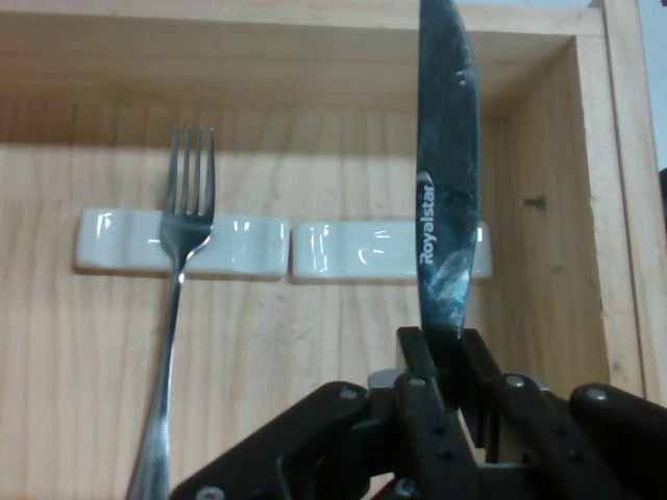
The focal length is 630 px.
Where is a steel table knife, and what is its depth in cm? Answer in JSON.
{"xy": [447, 188], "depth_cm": 17.1}
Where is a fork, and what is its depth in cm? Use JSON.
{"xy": [176, 303], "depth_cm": 34.3}
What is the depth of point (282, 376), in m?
0.347
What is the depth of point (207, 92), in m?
0.363
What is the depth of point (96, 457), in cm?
33.0
